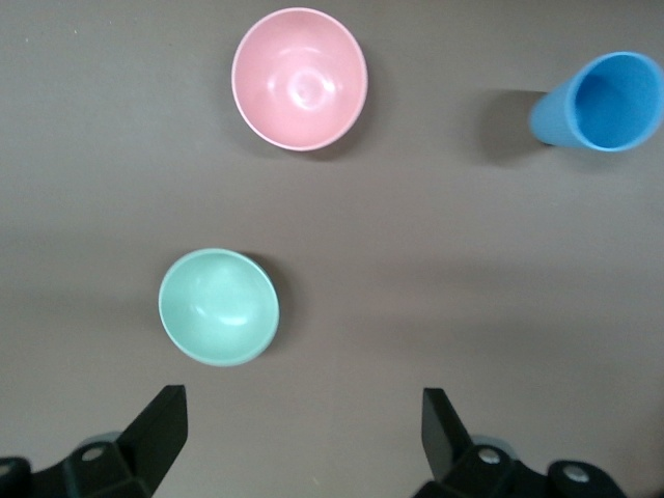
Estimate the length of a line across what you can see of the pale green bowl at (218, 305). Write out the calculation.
Real size ≈ 14.1 cm
Edge pixels: (174, 263), (262, 351)
Size in pixels = √((262 − 174)² + (351 − 263)²) = 124 px
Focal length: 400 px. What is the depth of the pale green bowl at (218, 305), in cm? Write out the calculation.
Distance = focal length × real size ÷ size in pixels = 400 × 14.1 ÷ 124 = 45.5 cm
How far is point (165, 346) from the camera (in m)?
0.519
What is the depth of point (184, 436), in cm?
14.6
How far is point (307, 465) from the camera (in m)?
0.543
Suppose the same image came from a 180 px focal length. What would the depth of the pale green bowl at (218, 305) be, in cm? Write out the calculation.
Distance = focal length × real size ÷ size in pixels = 180 × 14.1 ÷ 124 = 20.5 cm
